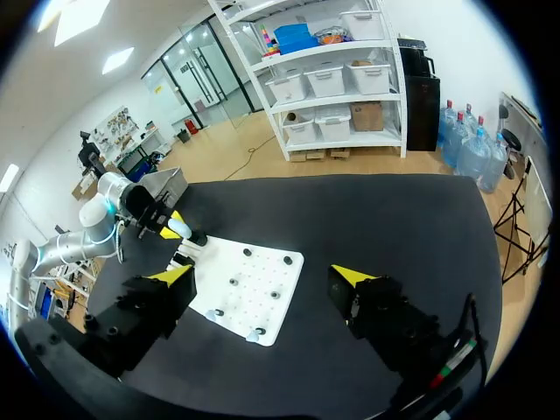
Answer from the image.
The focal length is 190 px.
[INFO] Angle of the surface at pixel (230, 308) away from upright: 88 degrees
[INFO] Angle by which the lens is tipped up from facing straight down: 44 degrees
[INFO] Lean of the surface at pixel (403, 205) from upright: 90 degrees
